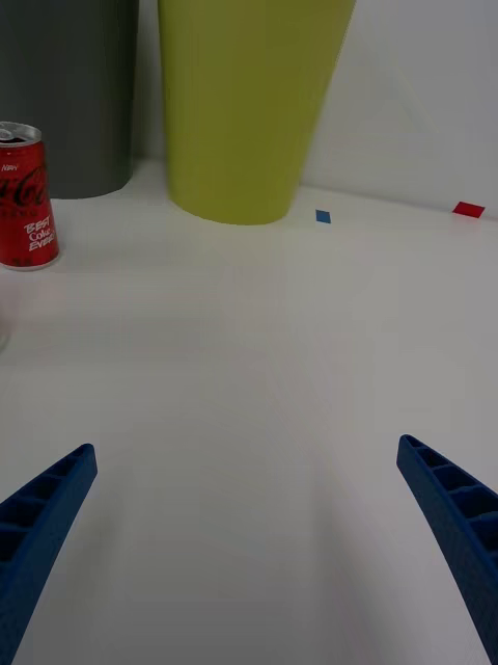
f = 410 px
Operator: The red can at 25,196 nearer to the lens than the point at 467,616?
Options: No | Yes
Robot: No
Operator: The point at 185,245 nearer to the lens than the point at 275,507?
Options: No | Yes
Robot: No
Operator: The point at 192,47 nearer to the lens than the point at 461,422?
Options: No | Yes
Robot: No
